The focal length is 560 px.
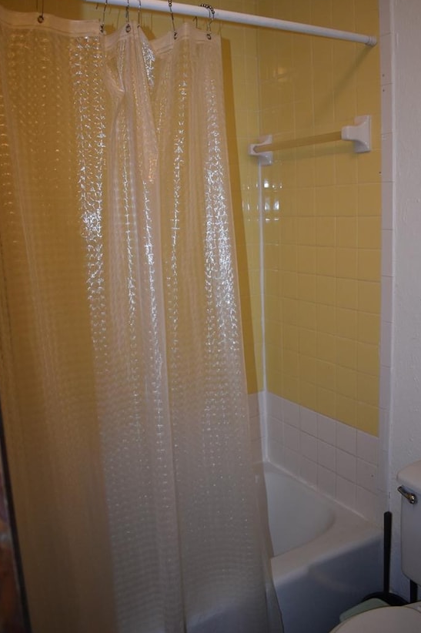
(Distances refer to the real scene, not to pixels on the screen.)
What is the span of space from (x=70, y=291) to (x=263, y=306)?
126 centimetres

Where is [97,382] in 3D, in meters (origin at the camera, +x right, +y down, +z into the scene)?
(-0.31, 0.18, 1.54)

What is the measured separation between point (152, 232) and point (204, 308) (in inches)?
11.2

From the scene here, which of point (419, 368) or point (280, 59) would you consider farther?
point (280, 59)

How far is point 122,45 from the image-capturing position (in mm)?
1429

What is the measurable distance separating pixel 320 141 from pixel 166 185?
0.74 metres

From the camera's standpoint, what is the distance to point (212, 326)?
1.64m

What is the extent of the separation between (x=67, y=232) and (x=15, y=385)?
1.35ft

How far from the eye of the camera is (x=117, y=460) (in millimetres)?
1589

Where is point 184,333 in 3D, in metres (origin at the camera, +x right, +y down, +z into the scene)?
(-0.08, 0.05, 1.62)

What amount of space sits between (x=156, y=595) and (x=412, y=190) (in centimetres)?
148

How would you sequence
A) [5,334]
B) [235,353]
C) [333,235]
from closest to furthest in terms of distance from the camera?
[5,334] < [235,353] < [333,235]

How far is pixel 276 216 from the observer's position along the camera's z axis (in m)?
2.44

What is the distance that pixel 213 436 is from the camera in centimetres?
169

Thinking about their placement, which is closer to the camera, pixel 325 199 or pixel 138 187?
pixel 138 187

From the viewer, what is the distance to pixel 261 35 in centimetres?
239

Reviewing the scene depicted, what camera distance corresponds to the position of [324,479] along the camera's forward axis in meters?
2.31

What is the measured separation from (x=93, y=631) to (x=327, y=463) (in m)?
1.09

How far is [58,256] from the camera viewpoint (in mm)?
1461

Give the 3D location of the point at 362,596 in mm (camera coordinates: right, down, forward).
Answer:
(558, 1024, 2072)

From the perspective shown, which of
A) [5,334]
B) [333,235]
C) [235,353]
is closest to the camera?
[5,334]

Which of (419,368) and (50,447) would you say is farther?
(419,368)

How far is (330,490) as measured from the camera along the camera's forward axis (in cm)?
228
